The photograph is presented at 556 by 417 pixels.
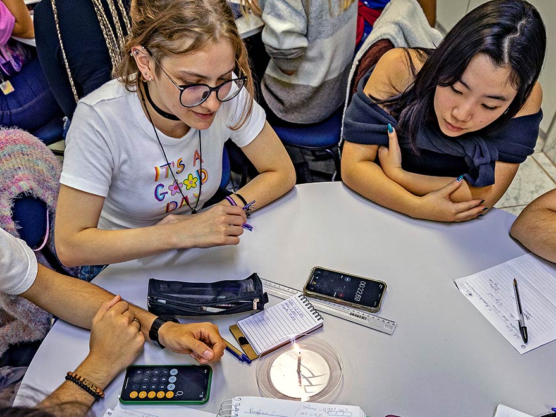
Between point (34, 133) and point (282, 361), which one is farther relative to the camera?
point (34, 133)

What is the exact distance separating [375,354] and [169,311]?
436mm

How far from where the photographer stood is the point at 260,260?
132 cm

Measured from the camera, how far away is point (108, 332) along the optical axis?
1.09m

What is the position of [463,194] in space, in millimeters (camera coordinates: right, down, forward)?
(504, -38, 1508)

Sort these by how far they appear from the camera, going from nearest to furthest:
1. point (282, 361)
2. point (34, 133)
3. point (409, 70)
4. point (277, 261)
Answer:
point (282, 361) → point (277, 261) → point (409, 70) → point (34, 133)

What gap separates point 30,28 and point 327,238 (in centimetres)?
169

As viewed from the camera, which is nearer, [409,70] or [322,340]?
[322,340]

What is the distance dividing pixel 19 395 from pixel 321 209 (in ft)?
2.67

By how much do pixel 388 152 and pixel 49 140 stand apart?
1.41 meters

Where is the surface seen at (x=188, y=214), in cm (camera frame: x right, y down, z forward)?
(-24, 2, 151)

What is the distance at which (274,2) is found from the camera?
1973mm

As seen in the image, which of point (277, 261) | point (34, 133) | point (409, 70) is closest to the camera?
point (277, 261)

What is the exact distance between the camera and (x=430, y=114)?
1.61 m

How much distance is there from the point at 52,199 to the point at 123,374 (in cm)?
56

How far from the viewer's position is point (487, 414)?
1031mm

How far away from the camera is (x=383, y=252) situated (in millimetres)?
1360

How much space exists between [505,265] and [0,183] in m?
1.22

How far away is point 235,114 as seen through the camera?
1.57 m

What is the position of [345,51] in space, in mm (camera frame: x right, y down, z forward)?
(257, -597, 2131)

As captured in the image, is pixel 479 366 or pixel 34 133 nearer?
pixel 479 366

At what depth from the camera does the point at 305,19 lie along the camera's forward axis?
198 cm

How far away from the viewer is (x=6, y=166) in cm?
133
